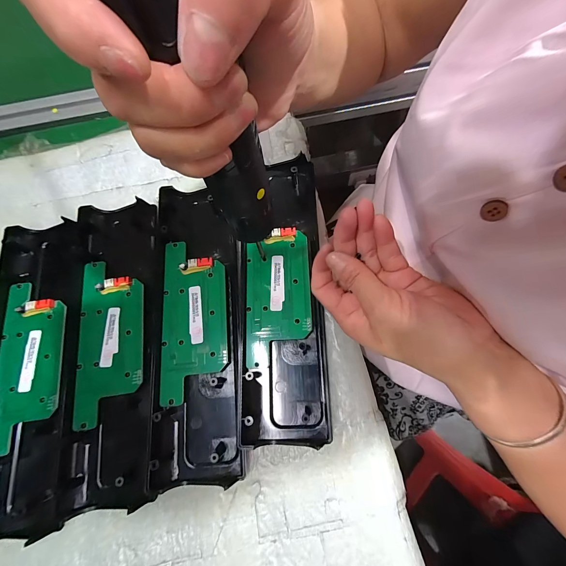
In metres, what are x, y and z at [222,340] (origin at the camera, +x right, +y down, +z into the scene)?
(-0.050, 0.048, 0.234)

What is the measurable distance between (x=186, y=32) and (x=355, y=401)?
9.17 inches

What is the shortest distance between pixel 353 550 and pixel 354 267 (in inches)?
7.64

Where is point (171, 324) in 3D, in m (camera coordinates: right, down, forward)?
(-0.095, 0.035, 0.239)

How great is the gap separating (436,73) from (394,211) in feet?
0.346

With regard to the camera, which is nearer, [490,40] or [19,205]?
[490,40]

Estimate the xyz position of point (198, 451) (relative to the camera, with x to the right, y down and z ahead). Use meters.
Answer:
(-0.064, 0.128, 0.215)

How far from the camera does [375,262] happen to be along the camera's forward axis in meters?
0.211

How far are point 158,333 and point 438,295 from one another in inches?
8.58

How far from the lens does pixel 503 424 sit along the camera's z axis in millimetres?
172

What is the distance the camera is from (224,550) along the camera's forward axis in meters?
0.199

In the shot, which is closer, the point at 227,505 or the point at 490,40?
the point at 490,40

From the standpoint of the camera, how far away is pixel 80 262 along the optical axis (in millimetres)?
260

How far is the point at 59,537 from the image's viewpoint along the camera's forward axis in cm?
20.4

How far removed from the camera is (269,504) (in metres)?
0.207

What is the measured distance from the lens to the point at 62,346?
23.8cm

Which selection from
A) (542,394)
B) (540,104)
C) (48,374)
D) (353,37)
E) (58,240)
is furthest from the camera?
(58,240)

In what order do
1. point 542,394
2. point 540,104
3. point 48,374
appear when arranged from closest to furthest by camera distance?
point 540,104
point 542,394
point 48,374

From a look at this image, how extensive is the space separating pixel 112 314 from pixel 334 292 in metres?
0.189

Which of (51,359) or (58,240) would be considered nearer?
(51,359)

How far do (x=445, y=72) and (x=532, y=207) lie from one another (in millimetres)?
85

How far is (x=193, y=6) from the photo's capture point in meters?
0.075

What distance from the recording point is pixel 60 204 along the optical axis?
0.289 meters
